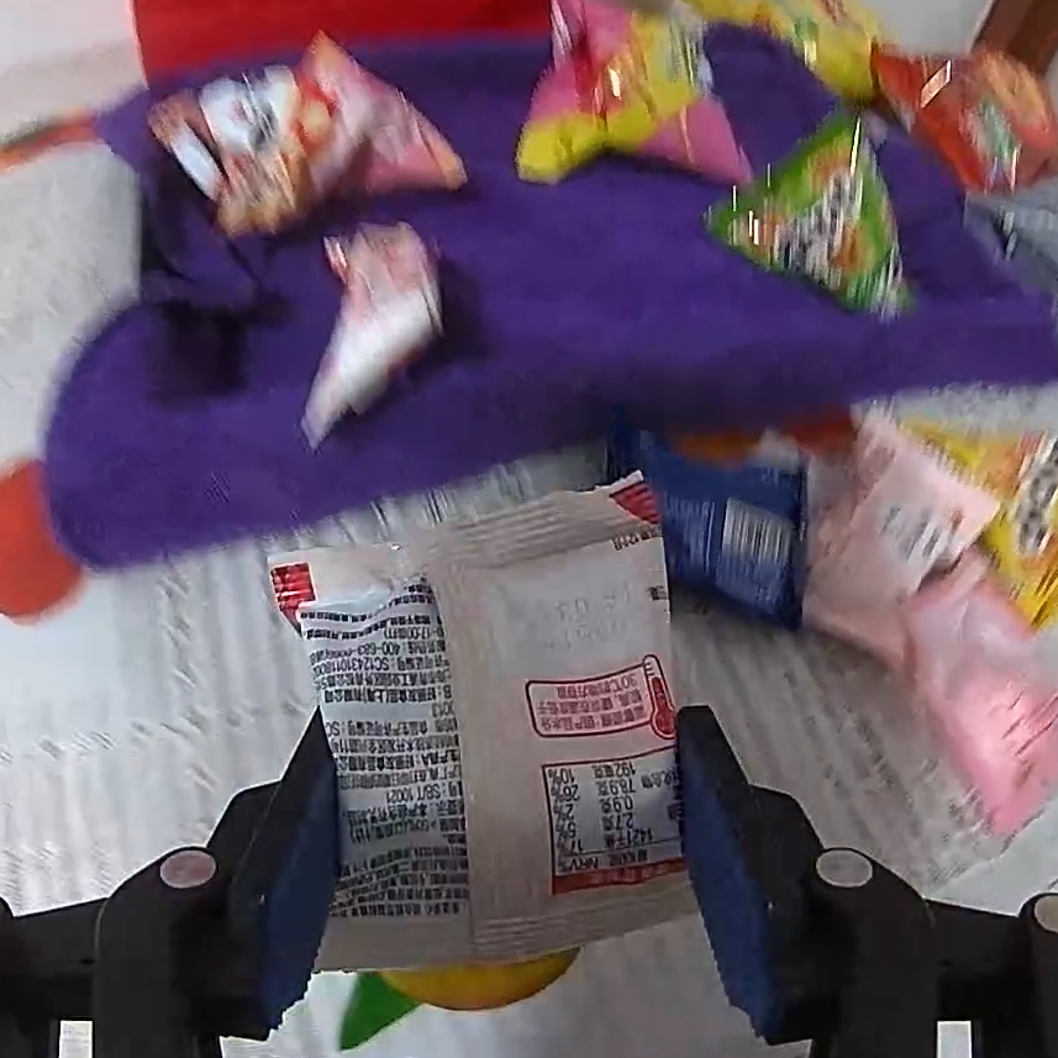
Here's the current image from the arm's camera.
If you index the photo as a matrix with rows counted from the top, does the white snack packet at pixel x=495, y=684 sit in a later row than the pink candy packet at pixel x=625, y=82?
Yes.
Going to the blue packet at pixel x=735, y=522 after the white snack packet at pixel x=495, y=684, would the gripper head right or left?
Right.
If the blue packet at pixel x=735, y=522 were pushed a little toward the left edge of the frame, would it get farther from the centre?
No.
